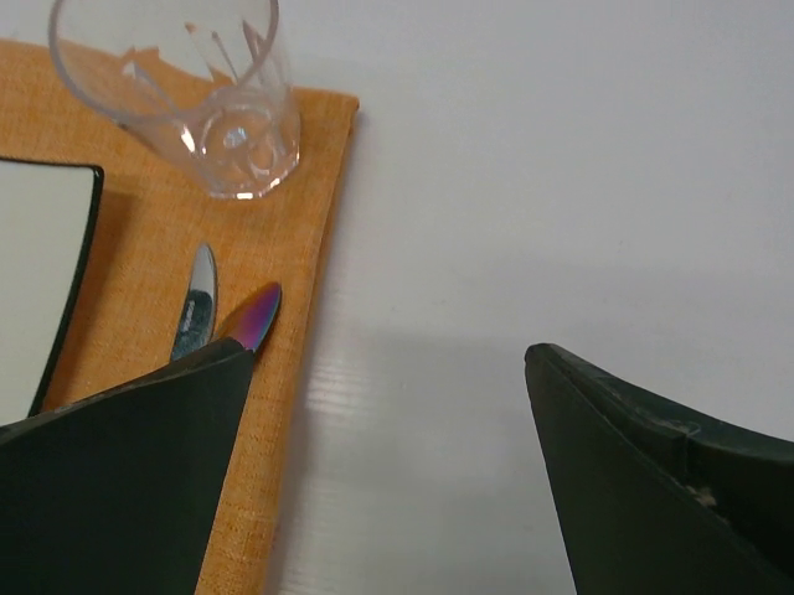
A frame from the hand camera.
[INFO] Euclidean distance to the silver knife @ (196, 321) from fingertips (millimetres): 120
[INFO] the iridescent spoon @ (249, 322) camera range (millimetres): 217
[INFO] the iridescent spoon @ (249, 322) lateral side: left
